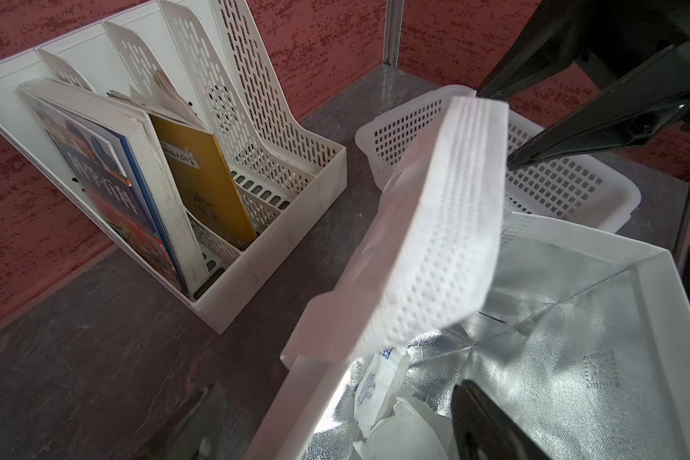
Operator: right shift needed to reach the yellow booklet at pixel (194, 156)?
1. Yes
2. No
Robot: 2
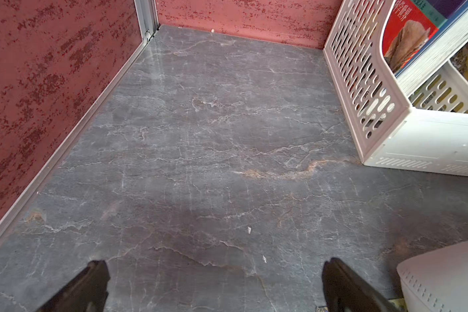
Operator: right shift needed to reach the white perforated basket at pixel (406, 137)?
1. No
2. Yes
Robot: 2
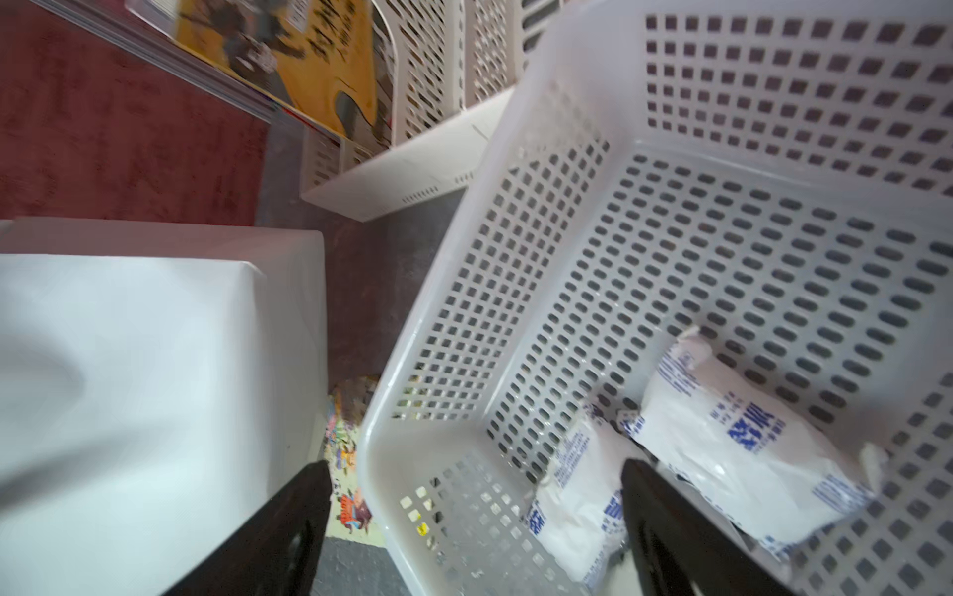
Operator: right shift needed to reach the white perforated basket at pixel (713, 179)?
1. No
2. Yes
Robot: 2
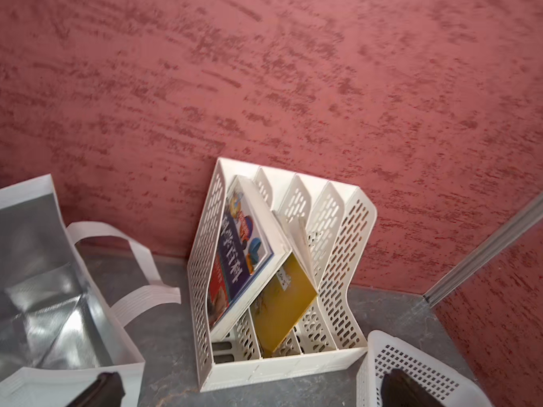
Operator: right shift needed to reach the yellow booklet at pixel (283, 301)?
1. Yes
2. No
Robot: 1
